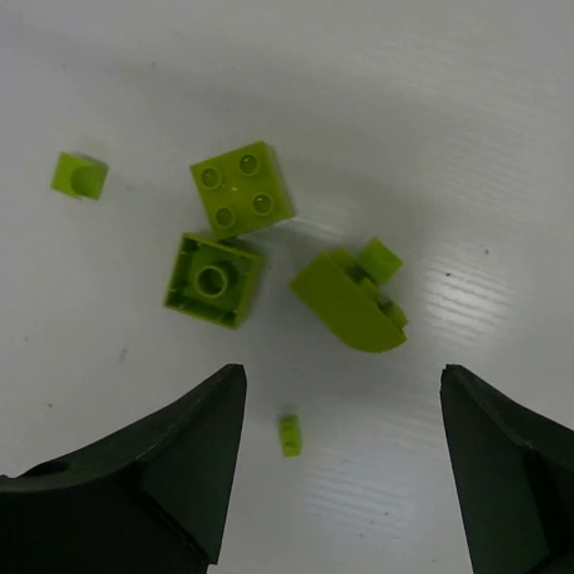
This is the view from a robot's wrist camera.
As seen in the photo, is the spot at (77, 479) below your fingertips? Yes.
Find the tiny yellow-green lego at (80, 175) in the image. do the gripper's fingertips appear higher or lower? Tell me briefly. The gripper's fingertips are lower in the image.
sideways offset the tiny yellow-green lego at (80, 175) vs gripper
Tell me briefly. 11 cm to the left.
